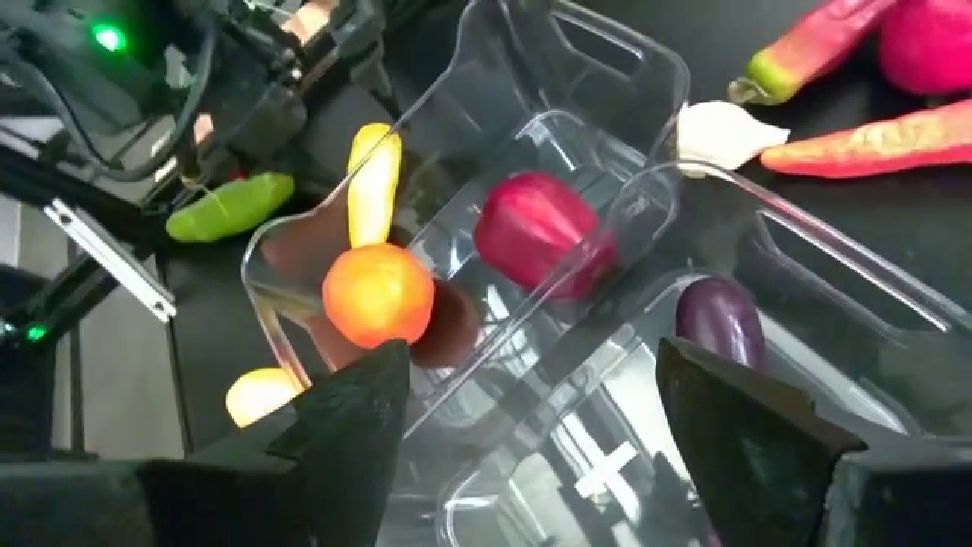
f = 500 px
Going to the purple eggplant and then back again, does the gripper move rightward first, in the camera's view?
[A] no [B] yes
[B]
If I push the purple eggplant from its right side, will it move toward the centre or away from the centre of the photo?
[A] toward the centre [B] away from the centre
[A]
